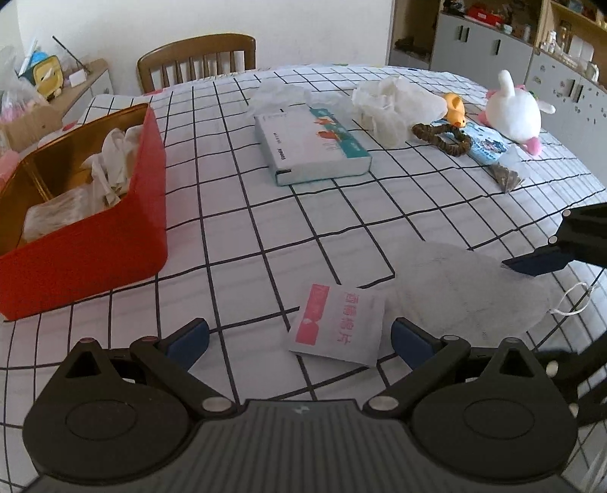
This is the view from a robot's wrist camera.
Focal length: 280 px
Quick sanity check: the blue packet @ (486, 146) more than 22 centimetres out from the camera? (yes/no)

yes

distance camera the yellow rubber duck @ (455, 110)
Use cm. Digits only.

33.9

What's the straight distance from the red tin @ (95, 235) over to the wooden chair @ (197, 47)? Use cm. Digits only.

103.3

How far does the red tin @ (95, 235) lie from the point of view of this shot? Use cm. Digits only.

13.6

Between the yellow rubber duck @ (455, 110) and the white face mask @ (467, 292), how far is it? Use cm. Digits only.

31.4

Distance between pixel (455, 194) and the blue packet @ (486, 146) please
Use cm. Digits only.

14.3

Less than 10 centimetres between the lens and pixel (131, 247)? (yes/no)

no

